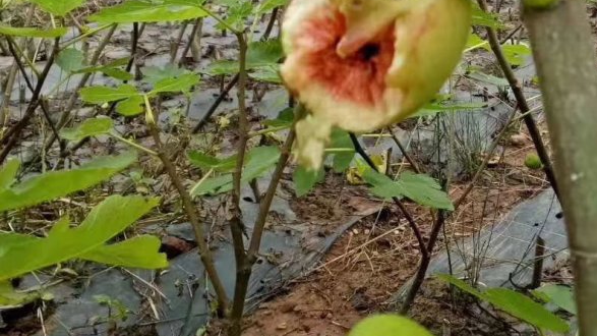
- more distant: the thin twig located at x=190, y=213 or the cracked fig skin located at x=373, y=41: The thin twig
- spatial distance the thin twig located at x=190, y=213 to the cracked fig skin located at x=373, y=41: 51.5 cm
